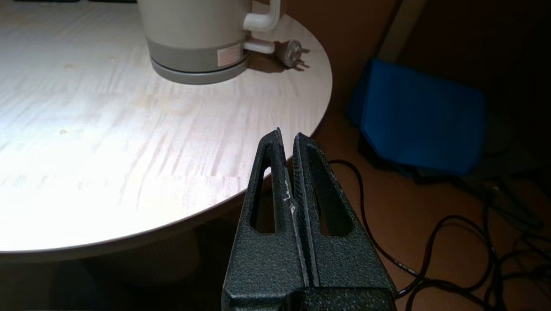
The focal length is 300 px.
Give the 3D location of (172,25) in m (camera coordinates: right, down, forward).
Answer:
(-0.117, -0.147, 0.335)

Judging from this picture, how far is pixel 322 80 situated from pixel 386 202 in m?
0.379

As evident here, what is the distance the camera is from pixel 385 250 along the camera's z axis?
588 millimetres

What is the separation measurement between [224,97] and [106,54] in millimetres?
212

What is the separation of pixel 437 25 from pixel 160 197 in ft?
2.416

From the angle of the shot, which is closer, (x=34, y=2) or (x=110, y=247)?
(x=110, y=247)

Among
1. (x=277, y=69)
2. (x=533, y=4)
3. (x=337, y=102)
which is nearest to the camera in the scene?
(x=277, y=69)

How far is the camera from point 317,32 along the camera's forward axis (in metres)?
0.756

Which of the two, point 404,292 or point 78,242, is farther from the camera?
point 404,292

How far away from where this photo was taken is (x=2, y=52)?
0.425 m

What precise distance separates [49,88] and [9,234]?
0.213 metres

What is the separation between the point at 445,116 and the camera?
68.8cm

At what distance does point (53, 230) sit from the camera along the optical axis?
240 millimetres

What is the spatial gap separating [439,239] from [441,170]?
157mm

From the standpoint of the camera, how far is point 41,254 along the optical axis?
0.232 meters

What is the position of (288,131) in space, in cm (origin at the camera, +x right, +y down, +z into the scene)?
(1.4, -2.5, 32.0)

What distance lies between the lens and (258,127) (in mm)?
325

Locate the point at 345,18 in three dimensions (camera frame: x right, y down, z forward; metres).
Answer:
(0.171, -0.334, 0.731)

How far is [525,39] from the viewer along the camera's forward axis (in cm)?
68.9

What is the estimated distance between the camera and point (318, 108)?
0.344 m

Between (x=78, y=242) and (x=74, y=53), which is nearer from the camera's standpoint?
(x=78, y=242)

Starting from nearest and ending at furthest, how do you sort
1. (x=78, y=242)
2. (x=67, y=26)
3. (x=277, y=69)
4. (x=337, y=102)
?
(x=78, y=242) → (x=277, y=69) → (x=67, y=26) → (x=337, y=102)

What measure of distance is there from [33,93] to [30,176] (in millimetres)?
148
